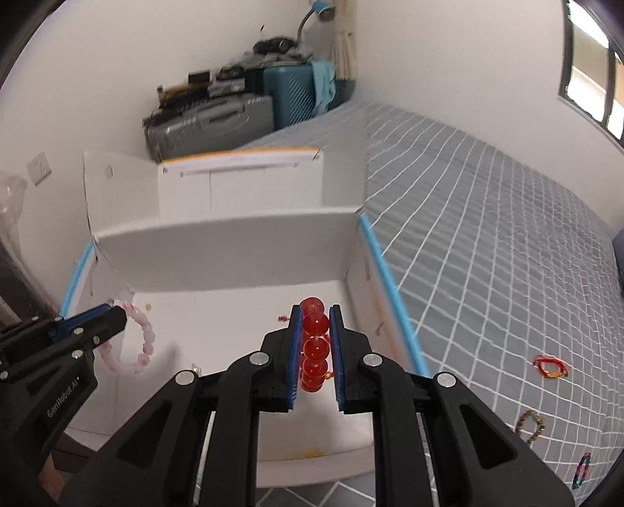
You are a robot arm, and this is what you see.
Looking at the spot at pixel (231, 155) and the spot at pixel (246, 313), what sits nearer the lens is the spot at pixel (246, 313).
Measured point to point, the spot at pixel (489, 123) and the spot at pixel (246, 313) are 114.9 centimeters apart.
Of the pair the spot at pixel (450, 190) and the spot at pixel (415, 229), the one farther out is the spot at pixel (450, 190).
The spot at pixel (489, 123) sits 73.7 centimeters from the camera.
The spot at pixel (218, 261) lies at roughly 27.3 centimeters from the camera.
